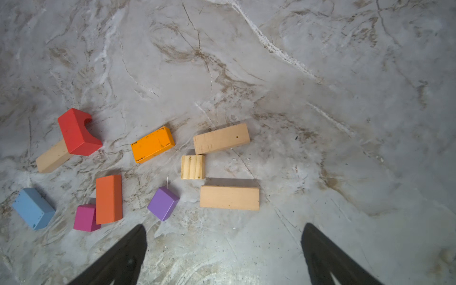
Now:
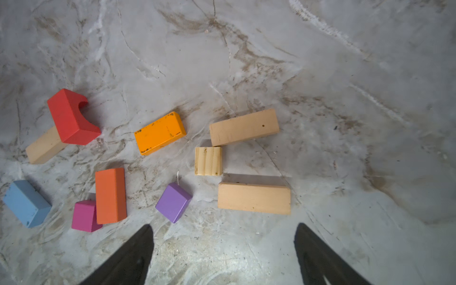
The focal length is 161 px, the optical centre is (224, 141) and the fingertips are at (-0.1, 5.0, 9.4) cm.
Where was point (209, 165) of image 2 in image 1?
[193, 170]
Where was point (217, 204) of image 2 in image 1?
[200, 203]
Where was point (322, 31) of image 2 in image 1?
[284, 61]
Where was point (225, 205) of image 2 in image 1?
[206, 204]
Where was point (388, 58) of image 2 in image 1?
[336, 82]
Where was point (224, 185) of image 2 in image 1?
[206, 187]
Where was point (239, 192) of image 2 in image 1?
[217, 193]
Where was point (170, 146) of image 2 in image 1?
[161, 155]
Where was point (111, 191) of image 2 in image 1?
[110, 195]
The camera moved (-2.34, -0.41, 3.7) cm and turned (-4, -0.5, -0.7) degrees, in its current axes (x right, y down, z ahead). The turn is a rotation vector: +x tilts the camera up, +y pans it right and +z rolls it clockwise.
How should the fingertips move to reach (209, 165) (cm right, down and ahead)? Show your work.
Same point in image 1: (193, 170)
Lens distortion: small
Without the rotation = (193, 170) rotated by (4, 0.5, 0.7) degrees = (194, 158)
Shift in x = 194 - 209 = -15 px
Pixels from centre = 194 - 224 = -30 px
Depth = (focal length × move right - pixels from centre × move ahead) / shift = (161 × (-2.34) - (-30) × 3.7) / (-15) = (-376.74 - (-111)) / (-15) = -265.74 / (-15) = 17.7 cm
Right of the camera = (x - centre x) × depth / focal length = (209 - 224) × 17.7 / 161 = -1.6 cm
Down from the camera = (y - centre y) × depth / focal length = (165 - 141) × 17.7 / 161 = 2.6 cm
Offset = (right, down, depth) - fingertips = (-1.6, 2.6, 17.7) - (-0.1, 5.0, 9.4) = (-1.5, -2.4, 8.3) cm
Between the fingers? no
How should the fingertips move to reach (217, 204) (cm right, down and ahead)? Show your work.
Same point in image 1: (200, 203)
Lens distortion: small
Without the rotation = (200, 203) rotated by (4, 0.5, 0.7) degrees = (201, 190)
Shift in x = 201 - 217 = -16 px
Pixels from centre = 201 - 224 = -23 px
Depth = (focal length × move right - pixels from centre × move ahead) / shift = (161 × (-2.34) - (-23) × 3.7) / (-16) = (-376.74 - (-85.1)) / (-16) = -291.64 / (-16) = 18.2 cm
Right of the camera ≈ -0.8 cm
Down from the camera ≈ 6.7 cm
Offset = (right, down, depth) - fingertips = (-0.8, 6.7, 18.2) - (-0.1, 5.0, 9.4) = (-0.7, 1.7, 8.8) cm
Between the fingers? no
